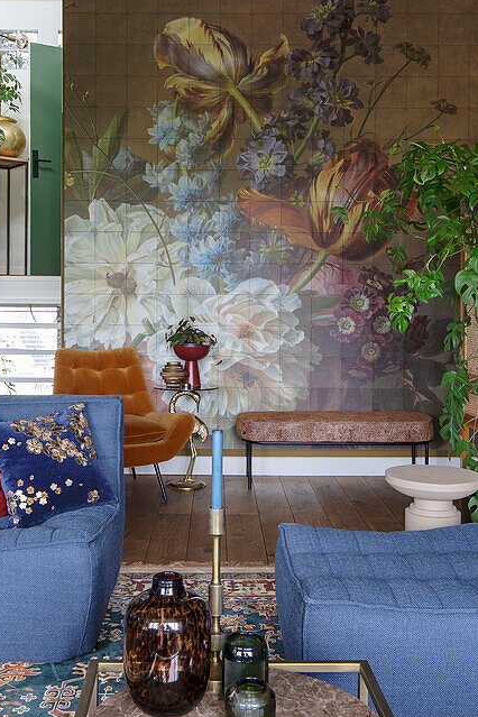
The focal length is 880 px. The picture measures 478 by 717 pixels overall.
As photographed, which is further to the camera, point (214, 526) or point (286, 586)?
point (286, 586)

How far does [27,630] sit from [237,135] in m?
3.98

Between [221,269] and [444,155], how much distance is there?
1.97 meters

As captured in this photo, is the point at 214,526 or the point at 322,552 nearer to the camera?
the point at 214,526

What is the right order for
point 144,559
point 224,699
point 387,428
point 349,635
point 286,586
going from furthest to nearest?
1. point 387,428
2. point 144,559
3. point 286,586
4. point 349,635
5. point 224,699

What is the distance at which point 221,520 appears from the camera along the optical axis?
1749 millimetres

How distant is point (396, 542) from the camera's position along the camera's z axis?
2.90m

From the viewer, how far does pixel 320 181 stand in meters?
5.88

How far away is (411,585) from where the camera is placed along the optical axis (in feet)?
7.99

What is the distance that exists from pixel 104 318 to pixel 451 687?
411 cm

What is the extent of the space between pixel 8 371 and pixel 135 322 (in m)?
3.28

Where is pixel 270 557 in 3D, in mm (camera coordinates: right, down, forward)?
(143, 889, 3959)

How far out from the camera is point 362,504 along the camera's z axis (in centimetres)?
506

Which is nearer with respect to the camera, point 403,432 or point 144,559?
point 144,559

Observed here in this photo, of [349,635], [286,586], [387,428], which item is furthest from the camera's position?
[387,428]

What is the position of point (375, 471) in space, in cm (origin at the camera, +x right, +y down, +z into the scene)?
(93, 77, 599)

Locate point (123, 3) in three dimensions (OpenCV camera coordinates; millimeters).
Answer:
(-772, -2380, 5844)

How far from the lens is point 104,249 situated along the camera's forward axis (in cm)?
594

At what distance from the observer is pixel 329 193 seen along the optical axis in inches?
232

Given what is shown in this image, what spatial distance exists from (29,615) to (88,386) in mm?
2782

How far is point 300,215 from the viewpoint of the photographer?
590cm

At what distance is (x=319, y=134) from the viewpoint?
5.87 meters

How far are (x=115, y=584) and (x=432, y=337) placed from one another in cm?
333
